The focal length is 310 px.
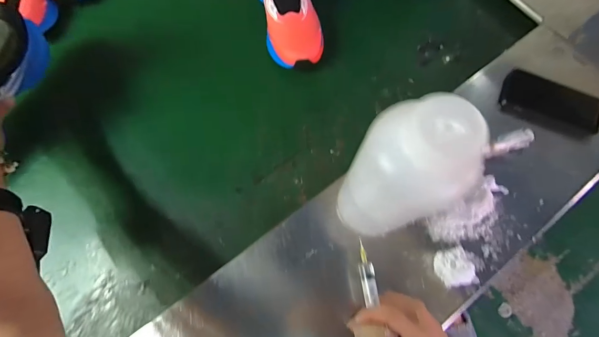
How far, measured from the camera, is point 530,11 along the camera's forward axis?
0.562 metres

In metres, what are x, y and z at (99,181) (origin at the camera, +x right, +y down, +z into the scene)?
(-0.315, 0.021, 0.484)

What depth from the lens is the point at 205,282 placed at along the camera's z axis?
40.7 centimetres

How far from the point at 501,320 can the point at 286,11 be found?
1.192 meters

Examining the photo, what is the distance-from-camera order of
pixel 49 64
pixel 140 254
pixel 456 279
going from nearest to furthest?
pixel 456 279 < pixel 140 254 < pixel 49 64

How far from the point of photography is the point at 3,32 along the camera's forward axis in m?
0.396

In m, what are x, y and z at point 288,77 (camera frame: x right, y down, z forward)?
(-0.020, -0.162, 0.550)

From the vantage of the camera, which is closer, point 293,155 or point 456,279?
point 456,279

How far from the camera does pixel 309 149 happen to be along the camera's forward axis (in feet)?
1.661

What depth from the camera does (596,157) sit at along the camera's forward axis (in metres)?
0.454

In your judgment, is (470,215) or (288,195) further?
(288,195)

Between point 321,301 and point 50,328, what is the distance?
287 millimetres

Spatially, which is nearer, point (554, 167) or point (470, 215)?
point (470, 215)

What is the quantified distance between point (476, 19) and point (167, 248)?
0.677m

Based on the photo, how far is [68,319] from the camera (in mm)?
417

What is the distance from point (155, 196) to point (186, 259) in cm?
10.9

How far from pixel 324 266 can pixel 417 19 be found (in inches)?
19.30

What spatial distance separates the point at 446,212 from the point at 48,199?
586 millimetres

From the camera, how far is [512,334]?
1.033 meters

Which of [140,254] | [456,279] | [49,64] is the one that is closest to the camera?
[456,279]

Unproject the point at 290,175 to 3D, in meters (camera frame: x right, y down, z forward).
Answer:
(-0.015, 0.010, 0.491)

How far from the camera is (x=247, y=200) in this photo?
47.2 centimetres

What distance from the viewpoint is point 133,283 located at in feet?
1.432
